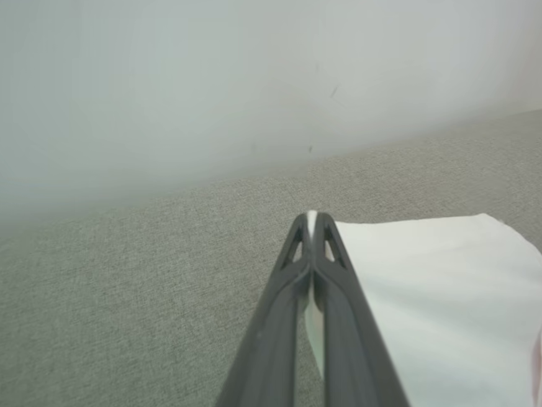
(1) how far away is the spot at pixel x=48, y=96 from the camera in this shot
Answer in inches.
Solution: 11.3 inches
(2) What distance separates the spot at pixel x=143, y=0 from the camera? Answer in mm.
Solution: 273 millimetres
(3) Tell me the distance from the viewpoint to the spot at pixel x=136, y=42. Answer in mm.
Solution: 291 millimetres
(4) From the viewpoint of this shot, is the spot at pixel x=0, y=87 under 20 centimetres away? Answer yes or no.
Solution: no
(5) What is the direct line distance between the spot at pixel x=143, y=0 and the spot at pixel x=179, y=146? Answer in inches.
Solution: 5.8 inches
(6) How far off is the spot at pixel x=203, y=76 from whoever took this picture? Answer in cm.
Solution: 33.8 centimetres
